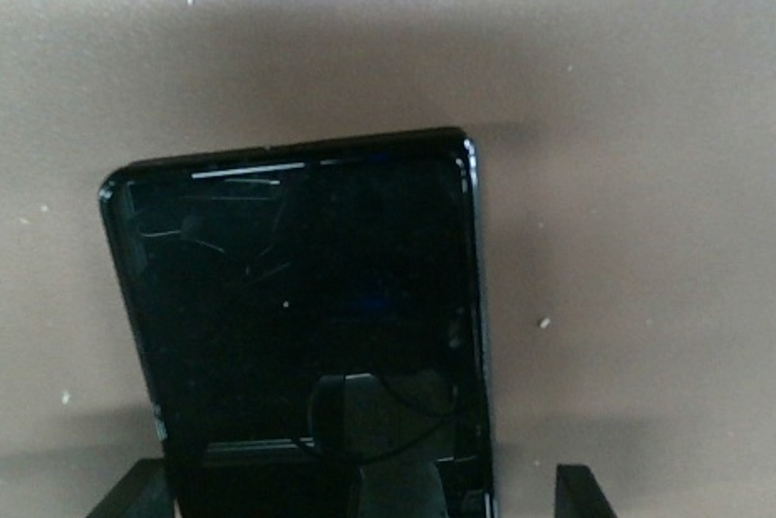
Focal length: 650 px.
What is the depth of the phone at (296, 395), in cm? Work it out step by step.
True size ≈ 6.9 cm
Edges: (153, 404), (488, 384)
Apparent size = √((488 − 153)² + (404 − 384)²) = 336 px
Distance from the camera = focal length × true size / apparent size = 650 × 6.9 / 336 = 13.3 cm
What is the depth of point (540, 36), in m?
0.124
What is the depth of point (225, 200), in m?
0.119
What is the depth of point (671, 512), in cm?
16.4
